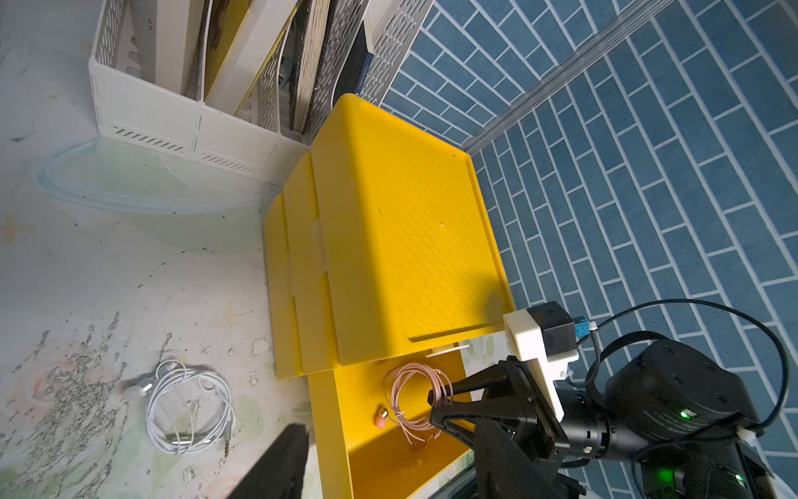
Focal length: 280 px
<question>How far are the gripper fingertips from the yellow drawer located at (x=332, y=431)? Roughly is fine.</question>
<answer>18 centimeters.</answer>
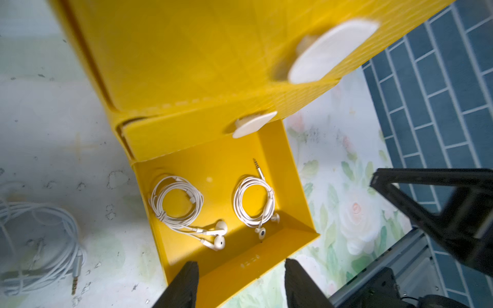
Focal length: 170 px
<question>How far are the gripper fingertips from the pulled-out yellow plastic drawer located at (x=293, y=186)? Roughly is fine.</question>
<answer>16 centimeters.</answer>
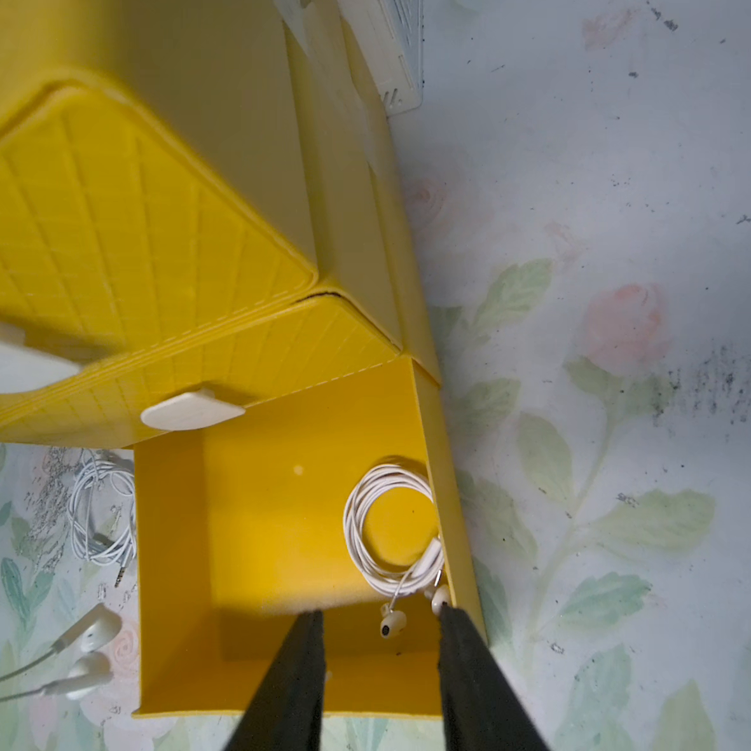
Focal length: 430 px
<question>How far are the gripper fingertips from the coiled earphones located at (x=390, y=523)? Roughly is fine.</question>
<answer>17 centimeters.</answer>
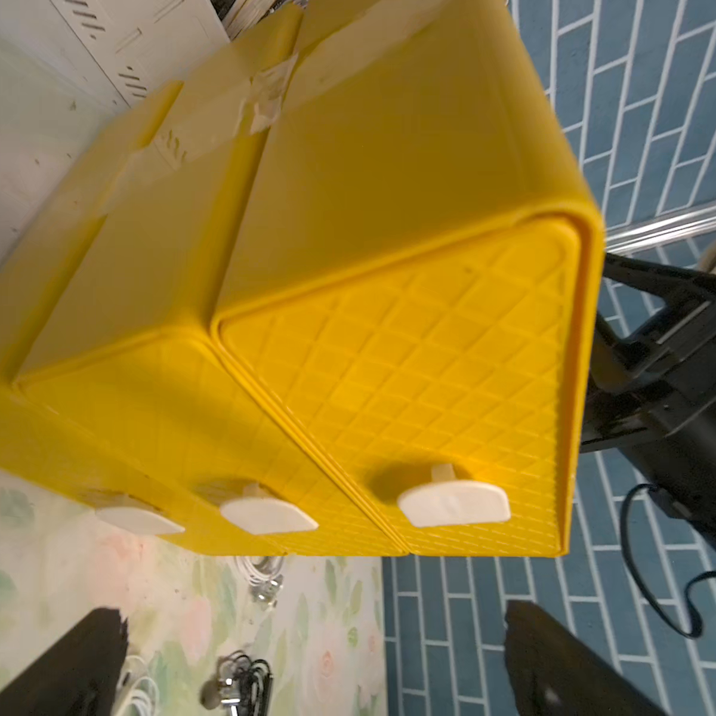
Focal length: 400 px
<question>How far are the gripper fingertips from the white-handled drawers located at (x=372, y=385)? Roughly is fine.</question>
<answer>5 centimeters.</answer>
